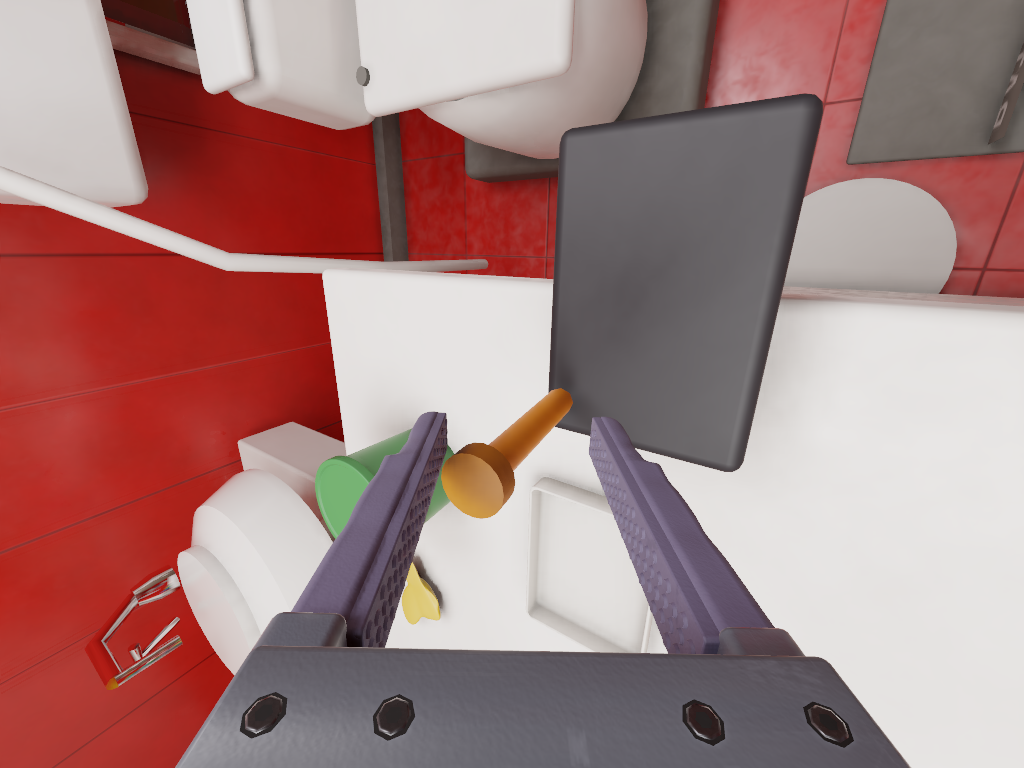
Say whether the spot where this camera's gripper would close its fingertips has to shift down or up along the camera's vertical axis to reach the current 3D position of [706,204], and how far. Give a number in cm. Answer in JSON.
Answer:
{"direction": "up", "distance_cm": 10.5}

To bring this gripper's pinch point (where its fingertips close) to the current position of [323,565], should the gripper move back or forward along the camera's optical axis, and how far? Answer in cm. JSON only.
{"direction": "back", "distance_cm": 8.5}

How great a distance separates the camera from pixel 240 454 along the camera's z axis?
1.16 meters

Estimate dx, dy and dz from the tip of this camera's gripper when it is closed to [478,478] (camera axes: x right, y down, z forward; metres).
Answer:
(-0.015, 0.015, -0.019)

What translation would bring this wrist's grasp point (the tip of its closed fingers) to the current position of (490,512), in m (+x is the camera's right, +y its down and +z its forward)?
(-0.011, 0.029, -0.014)

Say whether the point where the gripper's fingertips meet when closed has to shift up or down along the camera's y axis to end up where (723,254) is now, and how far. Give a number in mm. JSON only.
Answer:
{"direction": "up", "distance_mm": 82}

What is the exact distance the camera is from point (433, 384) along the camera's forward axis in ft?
1.43

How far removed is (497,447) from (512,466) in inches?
0.40

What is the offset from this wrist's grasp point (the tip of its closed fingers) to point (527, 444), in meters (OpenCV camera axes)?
(0.004, 0.007, 0.015)

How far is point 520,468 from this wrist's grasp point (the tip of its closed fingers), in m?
0.24

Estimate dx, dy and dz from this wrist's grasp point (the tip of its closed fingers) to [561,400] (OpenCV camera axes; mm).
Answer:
(25, -11, 59)

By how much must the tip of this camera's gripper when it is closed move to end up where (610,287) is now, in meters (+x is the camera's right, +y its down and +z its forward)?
(0.052, -0.075, 0.057)

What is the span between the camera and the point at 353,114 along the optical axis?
843 millimetres

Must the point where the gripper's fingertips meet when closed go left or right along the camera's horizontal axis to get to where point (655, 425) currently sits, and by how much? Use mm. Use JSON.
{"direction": "right", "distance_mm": 80}

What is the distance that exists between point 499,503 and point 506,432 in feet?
0.13

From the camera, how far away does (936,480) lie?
232 mm

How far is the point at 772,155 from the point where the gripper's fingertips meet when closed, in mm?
161

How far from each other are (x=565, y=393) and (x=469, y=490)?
10.3 cm

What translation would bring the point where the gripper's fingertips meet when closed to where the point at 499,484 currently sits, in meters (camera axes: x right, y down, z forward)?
(-0.008, 0.017, -0.020)

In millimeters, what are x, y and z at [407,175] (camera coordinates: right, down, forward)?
(-384, -766, 1466)
